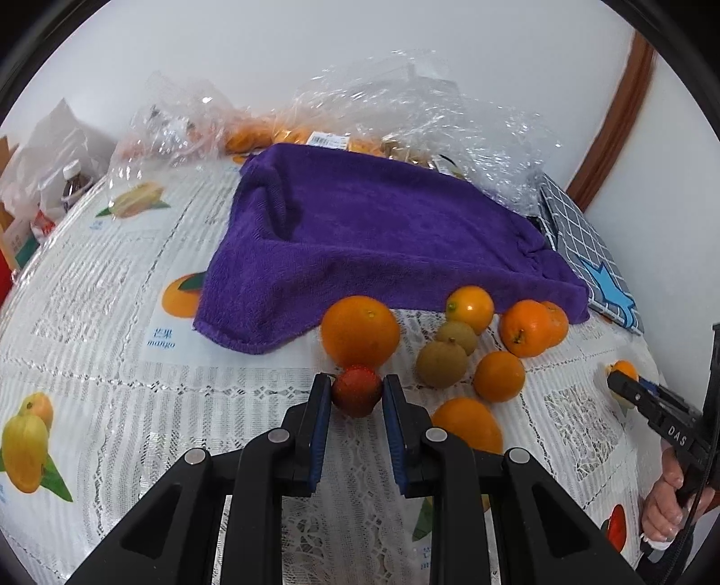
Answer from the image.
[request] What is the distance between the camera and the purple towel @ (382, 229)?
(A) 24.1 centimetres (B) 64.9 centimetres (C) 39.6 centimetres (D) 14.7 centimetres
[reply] (A) 24.1 centimetres
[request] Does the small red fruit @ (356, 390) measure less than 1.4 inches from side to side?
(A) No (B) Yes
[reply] (B) Yes
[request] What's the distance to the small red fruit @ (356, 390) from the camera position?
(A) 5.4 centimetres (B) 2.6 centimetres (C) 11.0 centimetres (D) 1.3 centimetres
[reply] (C) 11.0 centimetres
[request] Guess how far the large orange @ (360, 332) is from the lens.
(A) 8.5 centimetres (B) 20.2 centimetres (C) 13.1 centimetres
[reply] (C) 13.1 centimetres
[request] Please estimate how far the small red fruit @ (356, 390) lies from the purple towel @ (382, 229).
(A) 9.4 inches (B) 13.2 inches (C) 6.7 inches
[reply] (C) 6.7 inches
